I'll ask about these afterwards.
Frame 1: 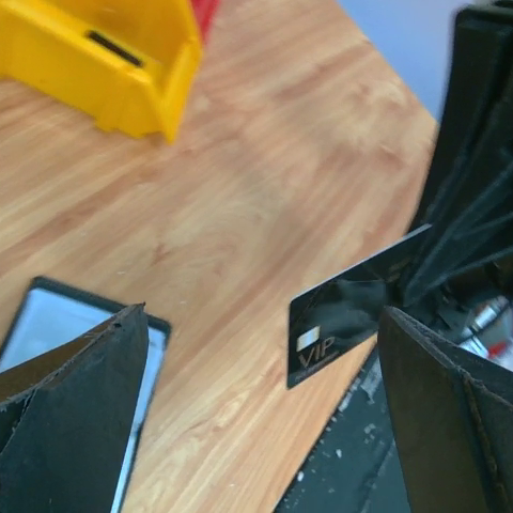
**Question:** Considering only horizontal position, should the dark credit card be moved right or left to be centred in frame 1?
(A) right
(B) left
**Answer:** (B)

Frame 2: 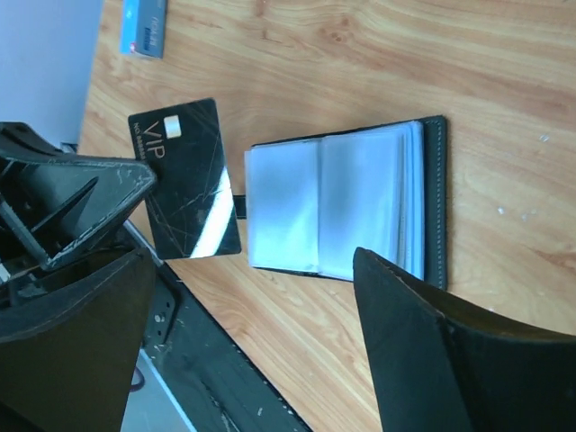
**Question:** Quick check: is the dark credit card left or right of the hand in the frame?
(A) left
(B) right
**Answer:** (A)

